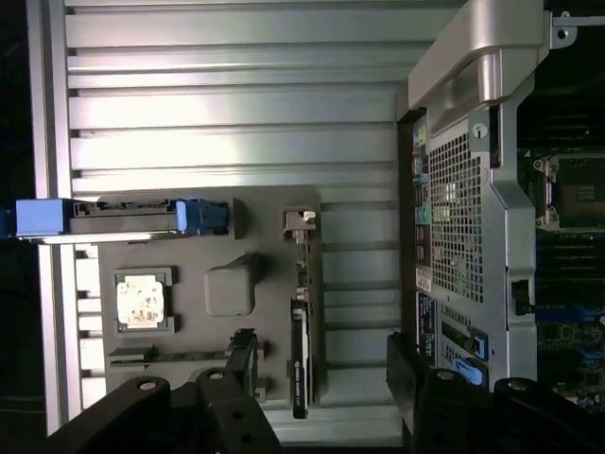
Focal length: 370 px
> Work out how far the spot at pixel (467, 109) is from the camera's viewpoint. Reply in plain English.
As far as I can tell, the spot at pixel (467, 109) is 240 millimetres from the camera.
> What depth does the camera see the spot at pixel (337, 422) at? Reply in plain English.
The range from the camera to the spot at pixel (337, 422) is 377 millimetres.
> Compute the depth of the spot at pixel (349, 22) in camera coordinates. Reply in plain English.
The z-distance from the camera to the spot at pixel (349, 22) is 363 millimetres.
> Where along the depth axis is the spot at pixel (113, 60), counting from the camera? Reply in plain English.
From the lens, the spot at pixel (113, 60) is about 365 millimetres away.
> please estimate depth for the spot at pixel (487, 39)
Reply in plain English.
Looking through the camera, the spot at pixel (487, 39) is about 203 millimetres away.
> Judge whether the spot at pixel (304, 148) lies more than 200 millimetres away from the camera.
yes
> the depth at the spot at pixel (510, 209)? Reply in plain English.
The picture puts the spot at pixel (510, 209) at a depth of 203 millimetres.
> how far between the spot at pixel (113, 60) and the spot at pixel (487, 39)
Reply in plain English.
The Euclidean distance from the spot at pixel (113, 60) to the spot at pixel (487, 39) measures 337 millimetres.
